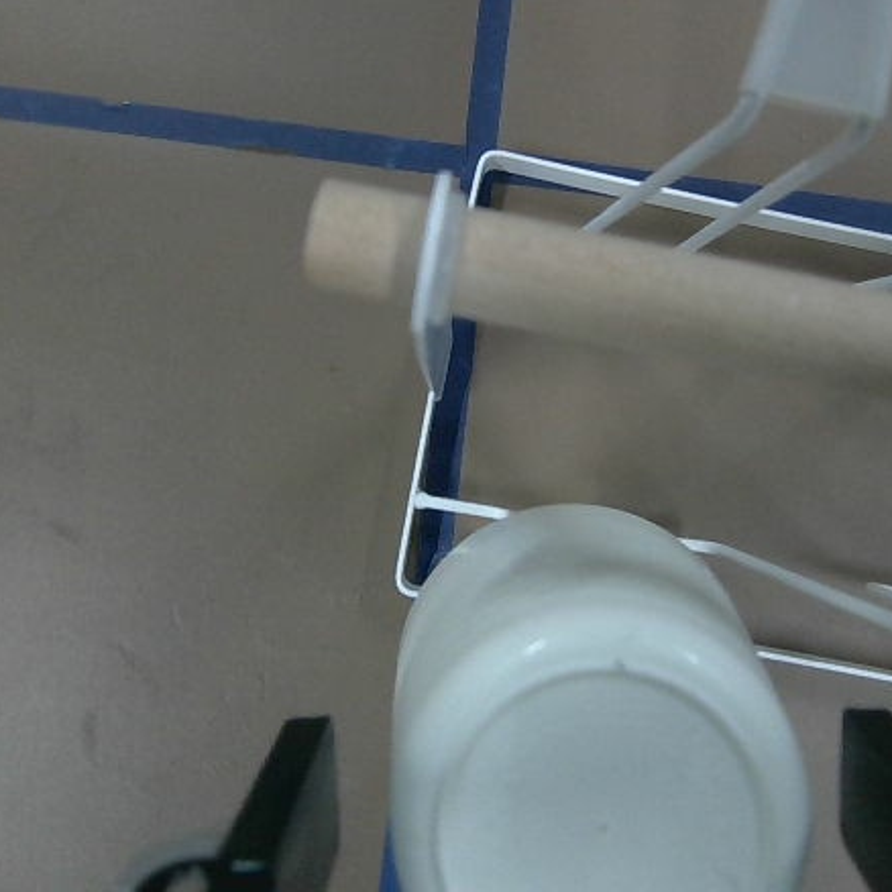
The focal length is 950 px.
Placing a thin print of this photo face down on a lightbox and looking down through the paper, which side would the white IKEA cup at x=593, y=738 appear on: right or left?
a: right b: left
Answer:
b
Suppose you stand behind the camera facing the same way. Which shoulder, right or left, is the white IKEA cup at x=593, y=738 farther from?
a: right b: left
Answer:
b
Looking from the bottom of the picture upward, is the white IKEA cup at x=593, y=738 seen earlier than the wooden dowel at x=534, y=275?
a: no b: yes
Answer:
b
